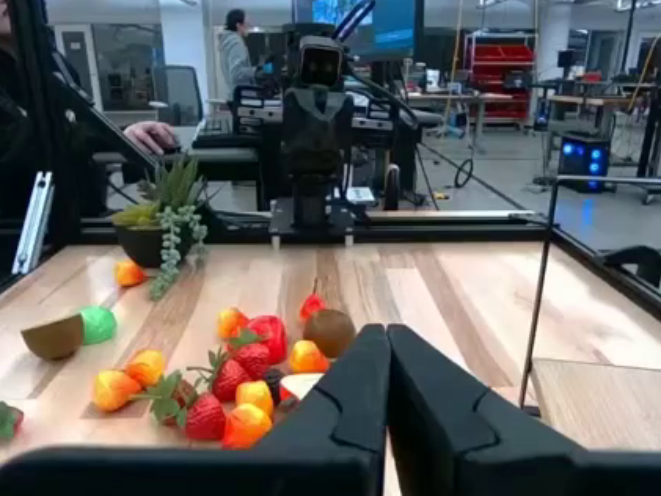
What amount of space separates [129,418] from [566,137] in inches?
202.85

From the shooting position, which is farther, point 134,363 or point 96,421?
point 134,363

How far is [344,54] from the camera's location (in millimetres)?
576

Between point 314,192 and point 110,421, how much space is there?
454 millimetres

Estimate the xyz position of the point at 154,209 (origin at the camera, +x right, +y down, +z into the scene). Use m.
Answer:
(-0.223, -0.049, 0.652)

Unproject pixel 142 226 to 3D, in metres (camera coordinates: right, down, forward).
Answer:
(-0.232, -0.026, 0.633)

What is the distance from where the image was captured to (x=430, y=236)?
77.5cm

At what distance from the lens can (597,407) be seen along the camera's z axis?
0.312 metres

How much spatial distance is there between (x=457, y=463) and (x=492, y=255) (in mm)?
692

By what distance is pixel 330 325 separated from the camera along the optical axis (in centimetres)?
46.3

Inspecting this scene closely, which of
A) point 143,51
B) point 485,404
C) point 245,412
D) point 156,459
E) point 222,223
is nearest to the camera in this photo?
point 156,459

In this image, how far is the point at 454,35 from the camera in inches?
181.76

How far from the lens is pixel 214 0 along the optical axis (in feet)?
14.508

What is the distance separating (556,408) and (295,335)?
25.5 cm

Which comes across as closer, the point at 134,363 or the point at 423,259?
the point at 134,363

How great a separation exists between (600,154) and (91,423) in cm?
519.5

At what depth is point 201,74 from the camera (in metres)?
4.616

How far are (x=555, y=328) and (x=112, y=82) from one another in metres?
4.836

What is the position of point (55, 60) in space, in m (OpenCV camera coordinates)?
(-0.368, -0.252, 0.690)

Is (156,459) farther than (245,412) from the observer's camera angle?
No

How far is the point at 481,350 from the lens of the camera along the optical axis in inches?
18.46

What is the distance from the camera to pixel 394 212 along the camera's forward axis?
0.866m

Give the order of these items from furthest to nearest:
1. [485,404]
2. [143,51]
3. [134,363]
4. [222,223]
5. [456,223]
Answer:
[143,51], [456,223], [222,223], [134,363], [485,404]
